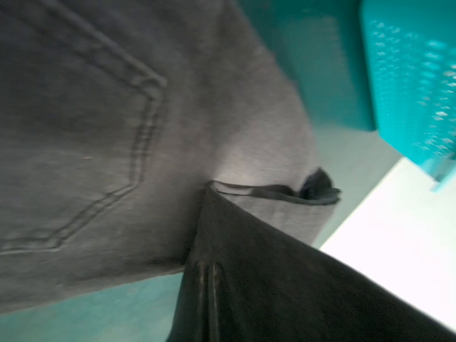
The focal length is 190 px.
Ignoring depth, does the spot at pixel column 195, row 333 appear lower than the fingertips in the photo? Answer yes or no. Yes.
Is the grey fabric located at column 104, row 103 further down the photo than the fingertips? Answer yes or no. No.
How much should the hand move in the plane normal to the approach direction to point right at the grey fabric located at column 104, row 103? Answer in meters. 0.052 m left; 0.072 m up.
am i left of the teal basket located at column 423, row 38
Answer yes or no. Yes.
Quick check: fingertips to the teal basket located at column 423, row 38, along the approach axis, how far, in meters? Approx. 0.082 m.
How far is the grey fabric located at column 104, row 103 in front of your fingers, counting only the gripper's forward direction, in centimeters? Approx. 3.4 cm.
